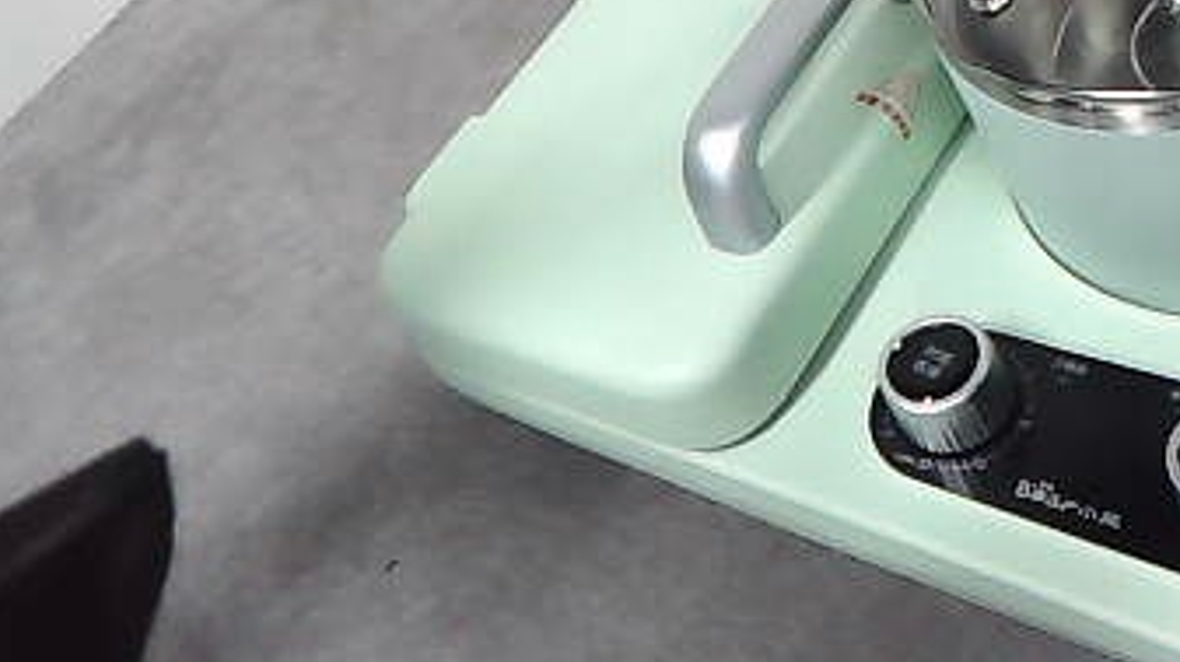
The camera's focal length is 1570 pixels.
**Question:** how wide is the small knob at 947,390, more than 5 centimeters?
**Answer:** no

